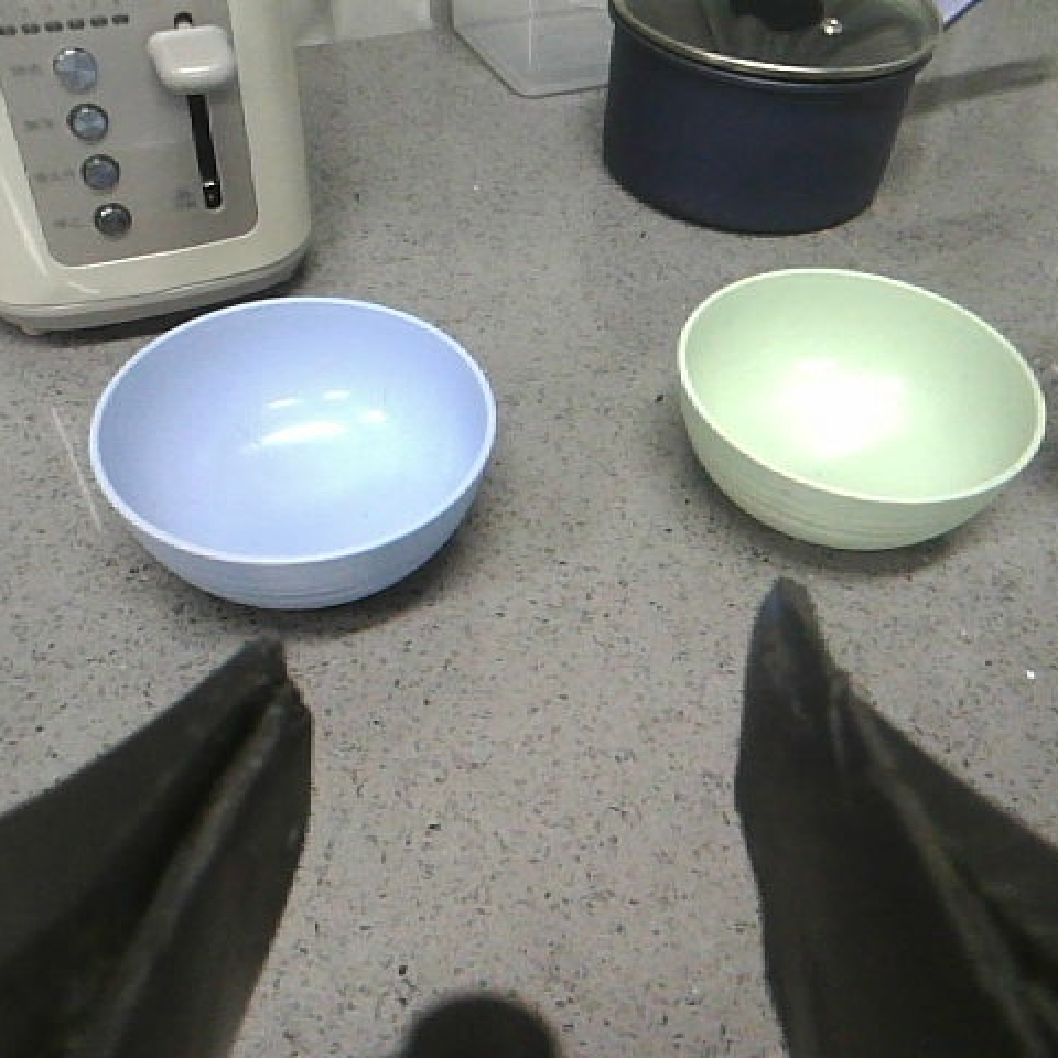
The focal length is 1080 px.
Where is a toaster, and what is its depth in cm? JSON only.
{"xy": [111, 144], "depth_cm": 41.1}
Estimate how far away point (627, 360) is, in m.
0.49
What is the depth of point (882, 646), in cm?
38.4
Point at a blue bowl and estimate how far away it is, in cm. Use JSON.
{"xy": [292, 446], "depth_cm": 41.9}
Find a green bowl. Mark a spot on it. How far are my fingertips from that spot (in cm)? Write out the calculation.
Where the fingertips would meet: pixel (541, 793), depth ≈ 11.6 cm
Green bowl: pixel (856, 408), depth ≈ 46.1 cm
Ahead = object depth - fingertip depth = 46.1 - 11.6 = 34.5 cm
Right of the fingertips ≈ 13.2 cm
Down from the fingertips ≈ -6.5 cm
Distance = √(ahead² + right² + down²) = √(34.5² + 13.2² + (-6.5)²) = 37.5 cm
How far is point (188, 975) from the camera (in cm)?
8.0
